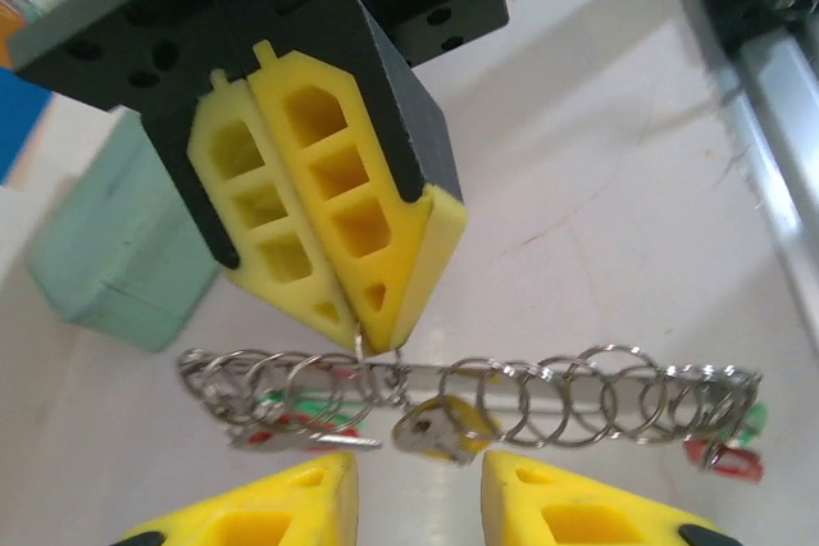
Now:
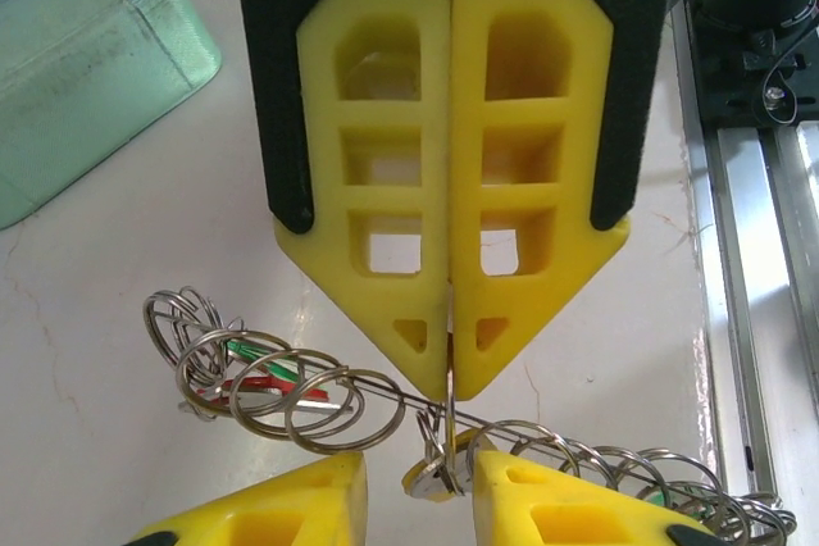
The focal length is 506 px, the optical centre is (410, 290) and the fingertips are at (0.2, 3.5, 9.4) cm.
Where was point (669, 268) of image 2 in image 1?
[722, 199]
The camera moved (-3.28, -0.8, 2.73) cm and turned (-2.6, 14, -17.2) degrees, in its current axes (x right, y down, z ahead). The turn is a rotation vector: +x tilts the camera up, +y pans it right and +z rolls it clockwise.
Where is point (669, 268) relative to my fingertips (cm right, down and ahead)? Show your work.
Match in image 1: (722, 199)
Lens distortion: small
Corrected for the turn = (722, 199) rotated by (2.6, -14, 17.2) degrees = (588, 256)
Disparity in x = 588 - 669 = -81 px
Pixels from centre = 588 - 410 = 178 px
Depth = (focal length * move right - pixels from centre * move ahead) / disparity = (506 * (-3.28) - 178 * 2.73) / (-81) = (-1659.68 - 485.94) / (-81) = -2145.62 / (-81) = 26.5 cm
Right of the camera = (x - centre x) * depth / focal length = (669 - 410) * 26.5 / 506 = 13.6 cm
Down from the camera = (y - centre y) * depth / focal length = (268 - 290) * 26.5 / 506 = -1.2 cm
From the fingertips = (right, down, depth) - fingertips = (13.6, -1.2, 26.5) - (0.2, 3.5, 9.4) = (13.4, -4.7, 17.1) cm
Between the fingers? no
